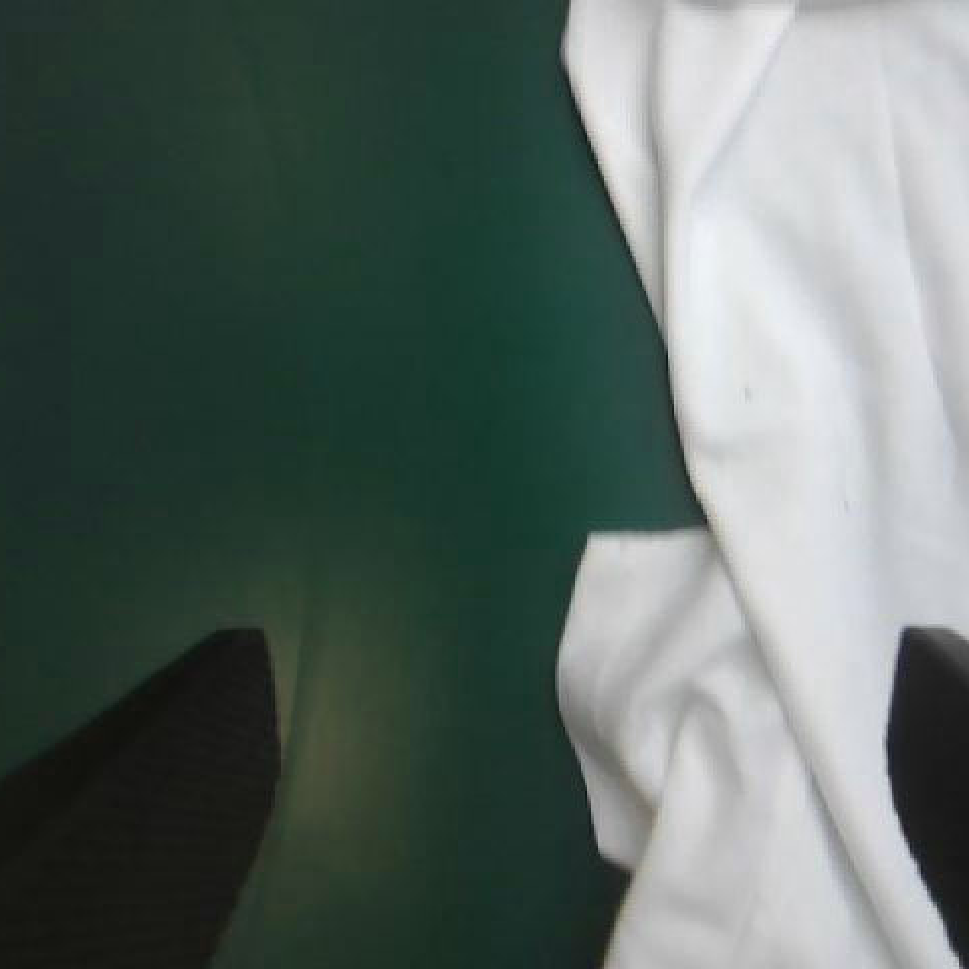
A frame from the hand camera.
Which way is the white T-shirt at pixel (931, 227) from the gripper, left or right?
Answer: Right, I think.
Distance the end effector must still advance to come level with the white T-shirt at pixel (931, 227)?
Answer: Around 24.1 cm to go.
